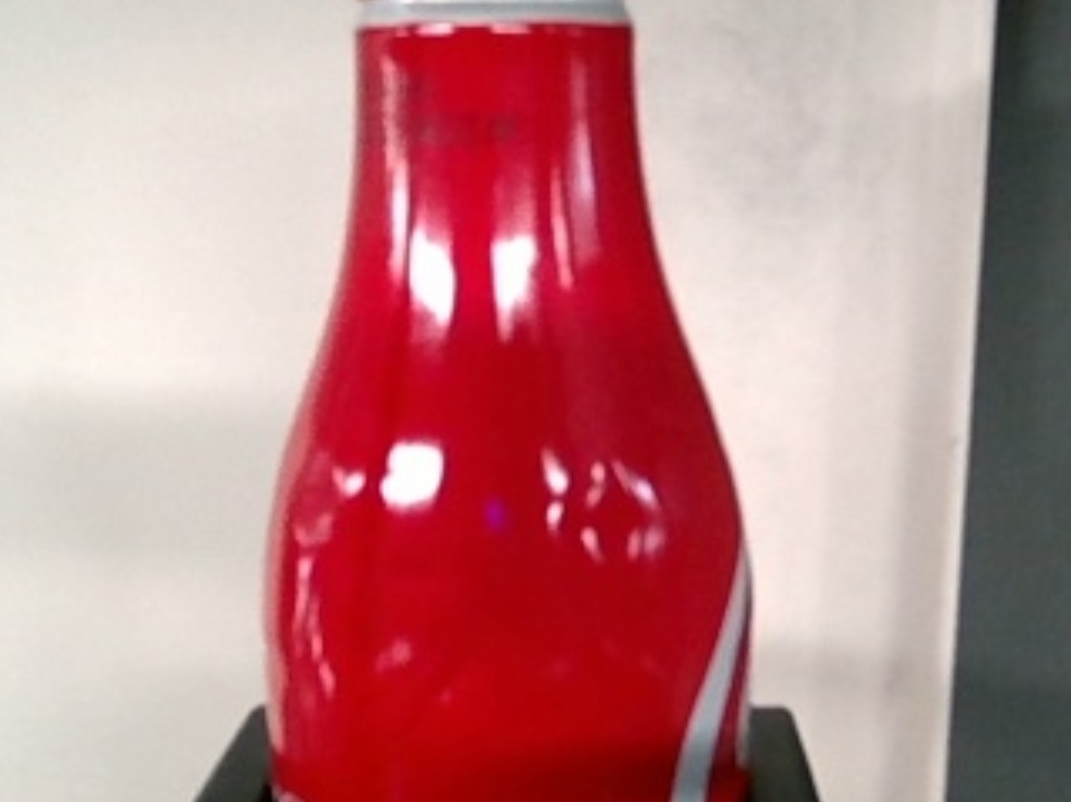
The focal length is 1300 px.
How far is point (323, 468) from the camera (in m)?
0.12
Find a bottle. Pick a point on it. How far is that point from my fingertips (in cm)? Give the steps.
Where the fingertips would meet: pixel (505, 771), depth ≈ 15.5 cm
Bottle: pixel (508, 585), depth ≈ 11.6 cm
Forward = object depth - fingertip depth = 11.6 - 15.5 = -3.9 cm
Right of the fingertips ≈ 0.3 cm
Down from the fingertips ≈ -3.0 cm
Straight-line distance = sqrt(forward^2 + right^2 + down^2) = sqrt((-3.9)^2 + 0.3^2 + (-3.0)^2) = 4.9 cm
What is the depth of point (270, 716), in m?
0.13
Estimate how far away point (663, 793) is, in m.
0.12
